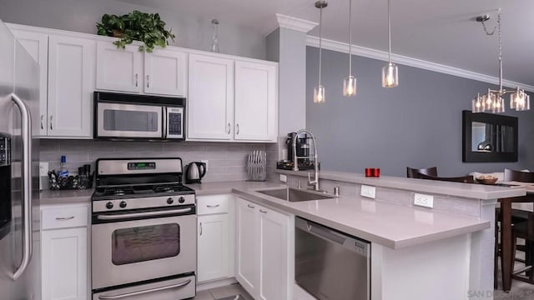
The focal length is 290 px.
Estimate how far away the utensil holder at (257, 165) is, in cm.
331.6
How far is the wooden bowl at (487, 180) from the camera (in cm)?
317.8
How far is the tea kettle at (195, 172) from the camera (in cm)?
298.8
